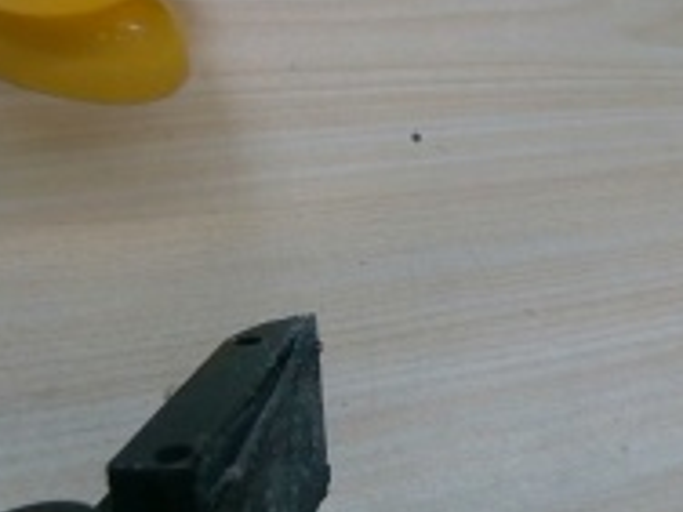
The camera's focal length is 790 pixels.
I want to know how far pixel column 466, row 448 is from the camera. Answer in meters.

0.147 m from the camera.

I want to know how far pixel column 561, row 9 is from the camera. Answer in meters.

0.241 m from the camera.

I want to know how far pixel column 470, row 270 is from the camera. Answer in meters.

0.174 m from the camera.

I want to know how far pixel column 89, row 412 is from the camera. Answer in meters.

0.145 m from the camera.

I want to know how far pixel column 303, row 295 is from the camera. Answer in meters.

0.165 m from the camera.

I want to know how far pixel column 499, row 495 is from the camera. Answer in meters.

0.141 m from the camera.

